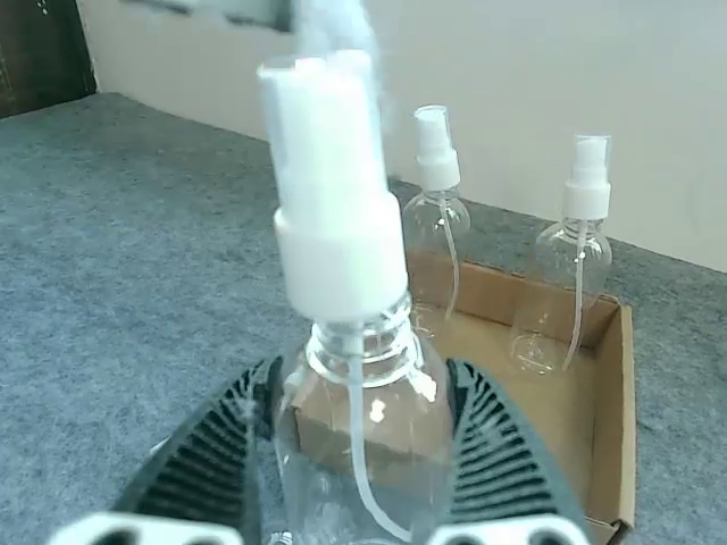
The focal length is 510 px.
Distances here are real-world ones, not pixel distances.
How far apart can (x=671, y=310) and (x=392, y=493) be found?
348mm

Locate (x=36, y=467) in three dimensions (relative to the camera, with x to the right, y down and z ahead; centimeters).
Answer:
(-16.7, 9.5, 25.0)

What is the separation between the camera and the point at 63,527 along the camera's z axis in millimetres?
228

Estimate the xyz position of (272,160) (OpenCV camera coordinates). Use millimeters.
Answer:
(-113, -122, 553)

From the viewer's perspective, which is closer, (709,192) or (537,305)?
(537,305)

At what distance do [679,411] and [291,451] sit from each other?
10.98 inches

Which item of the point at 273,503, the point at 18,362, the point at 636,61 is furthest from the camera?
the point at 636,61

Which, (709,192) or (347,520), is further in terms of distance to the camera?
(709,192)

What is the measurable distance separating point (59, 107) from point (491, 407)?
0.725m

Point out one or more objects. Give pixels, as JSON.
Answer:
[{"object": "clear round bottle", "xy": [354, 460]}]

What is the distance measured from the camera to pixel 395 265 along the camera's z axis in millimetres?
88

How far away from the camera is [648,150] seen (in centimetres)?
40.8

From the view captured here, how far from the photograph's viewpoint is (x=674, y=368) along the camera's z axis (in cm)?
33.0

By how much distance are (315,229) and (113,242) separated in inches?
15.32

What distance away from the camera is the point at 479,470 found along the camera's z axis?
0.089 m

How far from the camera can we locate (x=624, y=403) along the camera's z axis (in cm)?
25.0

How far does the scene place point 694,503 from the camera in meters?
0.253

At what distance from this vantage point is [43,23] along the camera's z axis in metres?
0.629
